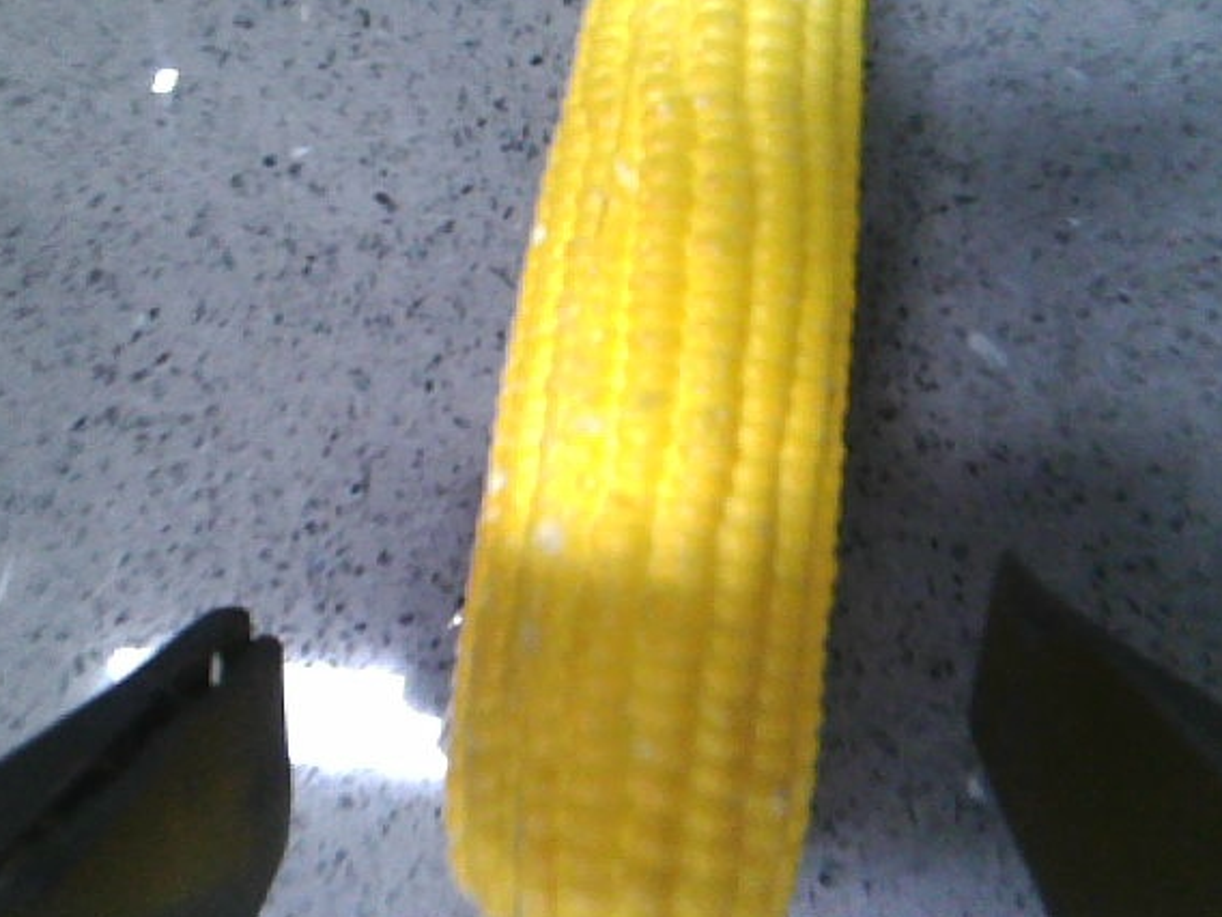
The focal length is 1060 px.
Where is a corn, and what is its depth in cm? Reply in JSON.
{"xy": [637, 707], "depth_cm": 13.3}
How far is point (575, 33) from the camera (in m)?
0.191
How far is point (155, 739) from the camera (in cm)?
8.9
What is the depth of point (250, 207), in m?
0.192
